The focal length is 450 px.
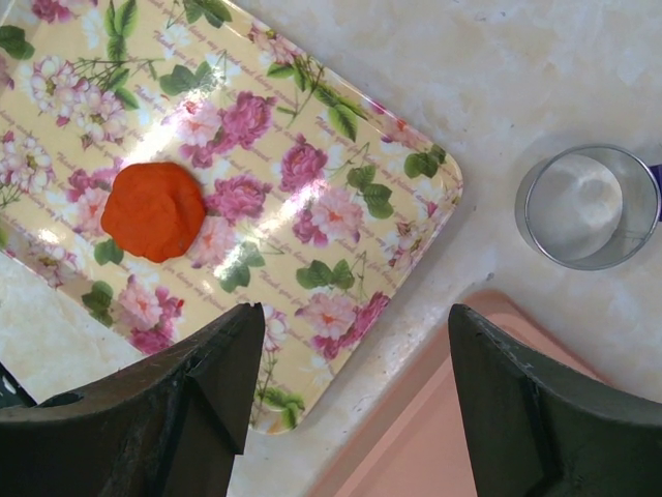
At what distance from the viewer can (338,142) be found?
278mm

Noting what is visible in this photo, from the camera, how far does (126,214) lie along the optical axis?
0.942 feet

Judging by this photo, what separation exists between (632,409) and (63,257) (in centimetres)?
34.0

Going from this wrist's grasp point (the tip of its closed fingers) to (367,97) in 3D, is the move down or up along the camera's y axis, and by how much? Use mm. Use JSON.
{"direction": "up", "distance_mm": 109}

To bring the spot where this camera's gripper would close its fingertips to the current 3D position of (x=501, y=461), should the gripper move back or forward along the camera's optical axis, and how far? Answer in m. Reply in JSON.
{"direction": "back", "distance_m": 0.057}

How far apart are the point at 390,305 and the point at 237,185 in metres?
0.124

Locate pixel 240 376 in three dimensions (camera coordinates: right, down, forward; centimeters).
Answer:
(-2.5, 3.5, 12.6)

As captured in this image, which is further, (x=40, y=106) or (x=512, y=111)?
(x=40, y=106)

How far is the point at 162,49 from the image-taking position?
11.38 inches

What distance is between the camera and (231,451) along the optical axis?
0.119 metres

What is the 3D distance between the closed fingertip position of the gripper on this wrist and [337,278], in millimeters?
138

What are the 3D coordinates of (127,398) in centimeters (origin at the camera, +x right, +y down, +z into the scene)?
(-3.3, 2.4, 7.5)

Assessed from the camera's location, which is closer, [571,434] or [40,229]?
[571,434]

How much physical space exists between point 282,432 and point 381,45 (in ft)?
0.820

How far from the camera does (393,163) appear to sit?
27.5 cm

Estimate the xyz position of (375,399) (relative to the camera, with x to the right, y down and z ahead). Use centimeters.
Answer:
(3.0, 10.0, 29.5)

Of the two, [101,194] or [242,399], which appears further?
[101,194]

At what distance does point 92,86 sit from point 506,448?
0.318 m

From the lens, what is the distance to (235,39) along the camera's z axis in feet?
0.926

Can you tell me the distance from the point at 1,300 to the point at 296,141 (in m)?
0.239

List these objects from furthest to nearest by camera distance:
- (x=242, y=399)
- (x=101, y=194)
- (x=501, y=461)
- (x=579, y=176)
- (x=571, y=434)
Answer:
(x=101, y=194) > (x=579, y=176) > (x=242, y=399) > (x=501, y=461) > (x=571, y=434)

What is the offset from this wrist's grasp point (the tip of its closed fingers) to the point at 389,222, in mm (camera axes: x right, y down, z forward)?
(30, -38, 131)

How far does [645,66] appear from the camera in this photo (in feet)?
0.820

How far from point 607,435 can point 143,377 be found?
0.079 metres

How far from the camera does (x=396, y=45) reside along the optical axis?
270 millimetres

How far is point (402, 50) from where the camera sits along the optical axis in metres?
0.270

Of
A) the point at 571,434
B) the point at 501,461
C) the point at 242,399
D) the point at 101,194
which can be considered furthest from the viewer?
the point at 101,194
